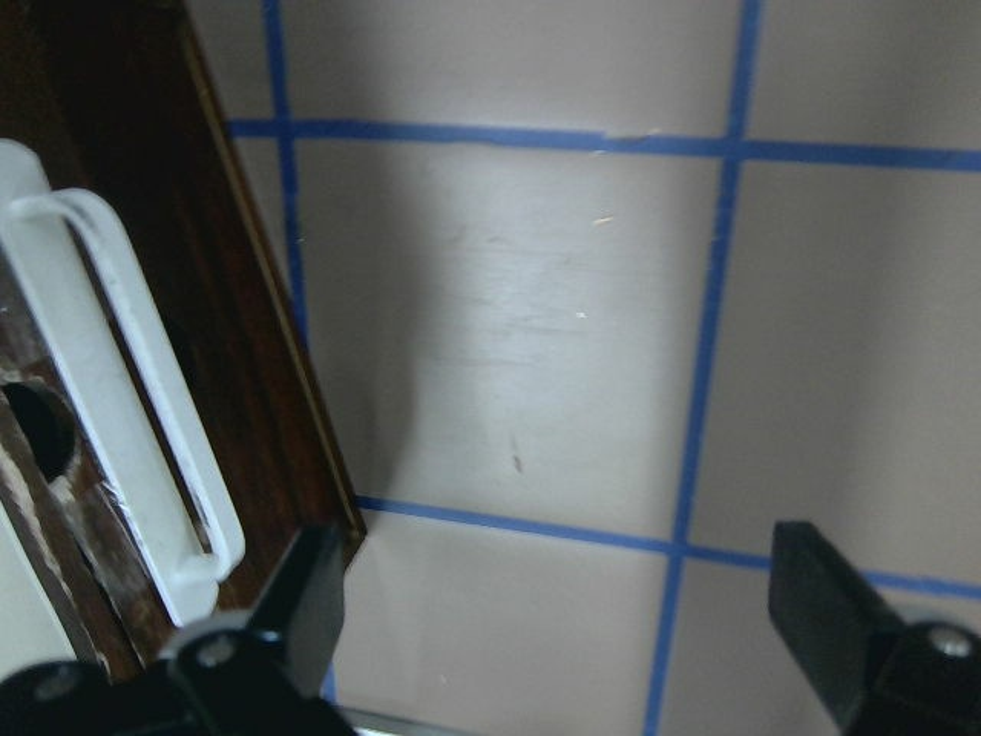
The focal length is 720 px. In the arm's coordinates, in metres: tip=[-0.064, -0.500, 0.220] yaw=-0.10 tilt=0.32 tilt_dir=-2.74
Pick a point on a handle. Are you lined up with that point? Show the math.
Handle: pixel (46, 261)
Spot straight below the gripper: (662, 280)
Error right in the picture ≈ -0.204 m
Error up in the picture ≈ 0.041 m
Picture right, in the arm's axes = (cos(yaw), sin(yaw)) = (cos(-0.10), sin(-0.10)) = (0.995, -0.100)
Picture up, in the arm's axes = (-sin(yaw), cos(yaw)) = (0.100, 0.995)
Move = error right × picture right + error up × picture up = -0.204 × (0.995, -0.100) + 0.041 × (0.100, 0.995) = (-0.199, 0.061) m
New position = tip + move = (-0.064, -0.500) + (-0.199, 0.061) = (-0.263, -0.439) m
Length of the move = √((-0.199)² + 0.061²) = 0.208 m
Lined up (within 0.02 m)? 0.208 ≥ 0.02, so no
